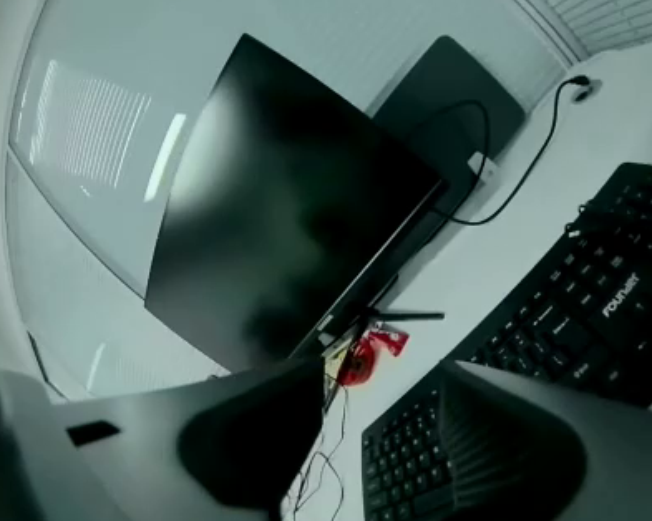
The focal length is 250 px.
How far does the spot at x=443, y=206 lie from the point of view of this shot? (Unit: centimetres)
45.3 cm
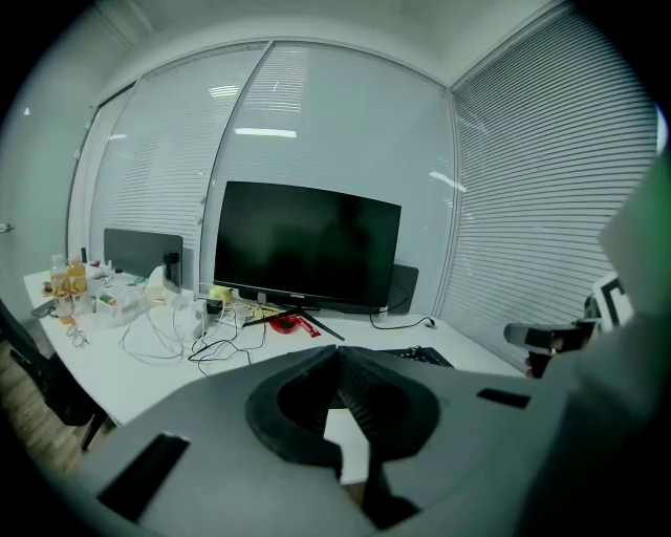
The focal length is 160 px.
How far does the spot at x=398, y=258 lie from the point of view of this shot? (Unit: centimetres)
74.7 cm
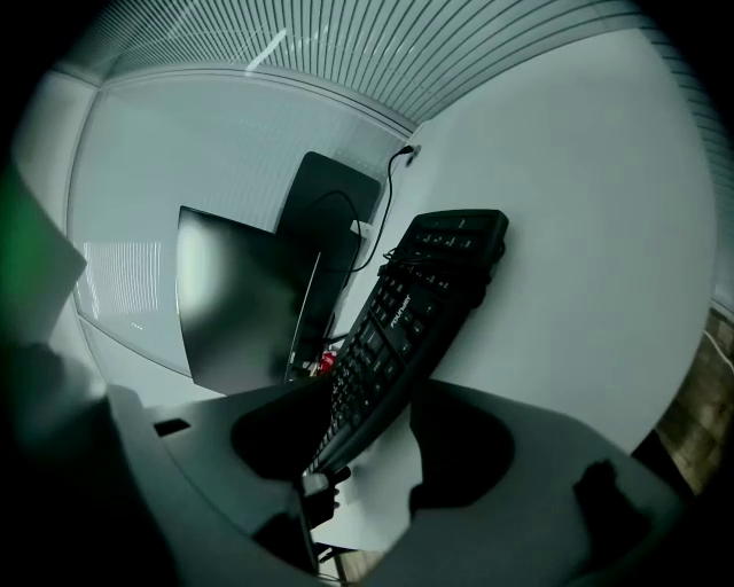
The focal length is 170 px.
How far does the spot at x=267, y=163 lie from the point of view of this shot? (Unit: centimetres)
40.3 cm
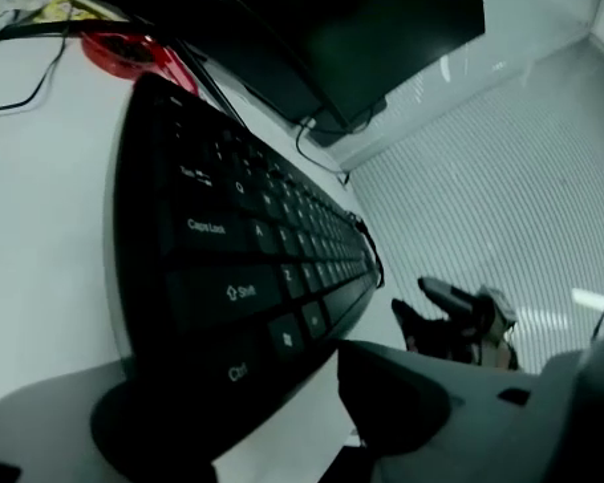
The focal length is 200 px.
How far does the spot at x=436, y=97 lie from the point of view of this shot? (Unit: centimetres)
58.9 cm
